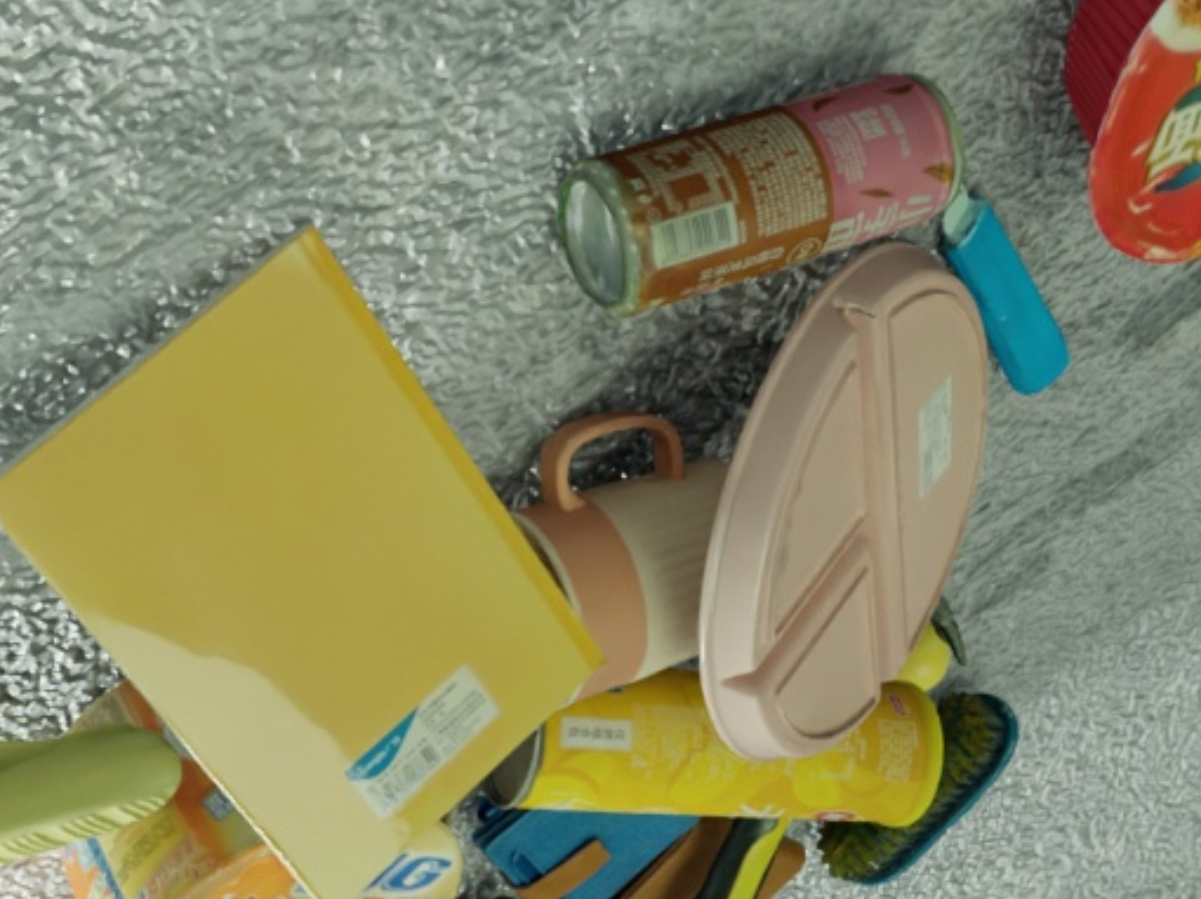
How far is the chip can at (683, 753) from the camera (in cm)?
100.4
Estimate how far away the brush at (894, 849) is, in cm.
126.2
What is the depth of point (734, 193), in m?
0.763
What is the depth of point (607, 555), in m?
0.862
